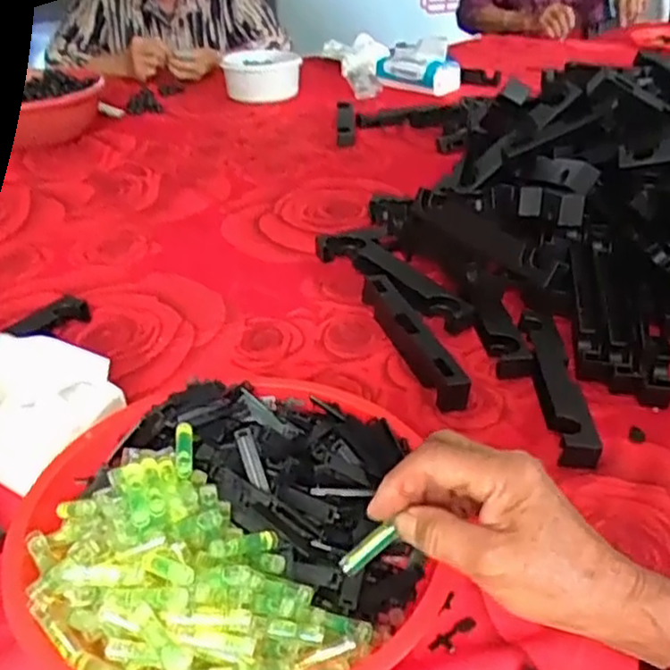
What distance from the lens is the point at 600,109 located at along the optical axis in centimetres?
81.2

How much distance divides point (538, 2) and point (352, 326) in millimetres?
1785

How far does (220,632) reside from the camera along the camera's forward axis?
345mm

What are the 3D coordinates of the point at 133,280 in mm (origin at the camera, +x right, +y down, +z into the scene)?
(-227, -62, 800)

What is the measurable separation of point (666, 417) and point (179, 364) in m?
0.44

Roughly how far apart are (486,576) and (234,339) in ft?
1.40

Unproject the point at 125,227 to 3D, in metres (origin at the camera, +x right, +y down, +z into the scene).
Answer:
(-0.269, -0.138, 0.913)

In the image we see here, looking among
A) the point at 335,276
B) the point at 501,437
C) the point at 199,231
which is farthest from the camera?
the point at 199,231

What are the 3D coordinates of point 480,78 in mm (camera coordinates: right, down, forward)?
(318, -562, 1556)

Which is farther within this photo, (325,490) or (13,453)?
(13,453)

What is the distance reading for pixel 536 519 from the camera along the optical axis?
31.9cm

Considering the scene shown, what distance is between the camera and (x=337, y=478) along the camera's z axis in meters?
0.44

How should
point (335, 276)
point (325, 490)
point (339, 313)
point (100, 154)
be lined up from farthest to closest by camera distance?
point (100, 154)
point (335, 276)
point (339, 313)
point (325, 490)

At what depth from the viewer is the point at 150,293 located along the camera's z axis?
30.57 inches

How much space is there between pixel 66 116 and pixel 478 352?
0.91m

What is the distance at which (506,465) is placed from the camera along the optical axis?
0.33 meters

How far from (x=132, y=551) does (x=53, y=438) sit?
6.72 inches

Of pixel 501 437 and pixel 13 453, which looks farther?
pixel 501 437

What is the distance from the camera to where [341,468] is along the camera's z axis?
17.41 inches

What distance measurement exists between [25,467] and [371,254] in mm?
428

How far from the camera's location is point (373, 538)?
1.187ft

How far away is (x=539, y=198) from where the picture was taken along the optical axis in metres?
0.75

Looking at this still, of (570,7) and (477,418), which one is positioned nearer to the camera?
(477,418)
